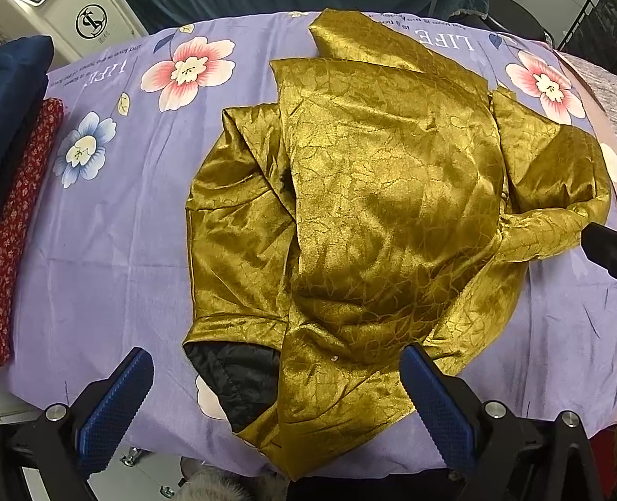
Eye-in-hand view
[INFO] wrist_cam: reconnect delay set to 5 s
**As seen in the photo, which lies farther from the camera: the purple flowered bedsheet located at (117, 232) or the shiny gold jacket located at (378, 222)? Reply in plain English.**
Comparing how far the purple flowered bedsheet located at (117, 232) and the shiny gold jacket located at (378, 222) are from the camera, the farther is the purple flowered bedsheet.

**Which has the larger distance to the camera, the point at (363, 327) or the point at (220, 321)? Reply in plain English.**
Comparing the point at (363, 327) with the point at (220, 321), the object at greater depth is the point at (220, 321).

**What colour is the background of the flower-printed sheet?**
Light purple

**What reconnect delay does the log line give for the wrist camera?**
The log line gives a reconnect delay of 5 s.

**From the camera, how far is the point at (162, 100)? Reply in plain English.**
The estimated depth of the point at (162, 100) from the camera is 16.5 inches.

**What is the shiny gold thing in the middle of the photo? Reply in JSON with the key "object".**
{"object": "jacket"}

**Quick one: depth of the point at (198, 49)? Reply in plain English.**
From the viewpoint of this photo, the point at (198, 49) is 17.2 inches away.

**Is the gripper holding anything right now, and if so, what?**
The gripper isn't holding anything; its jaws are open.

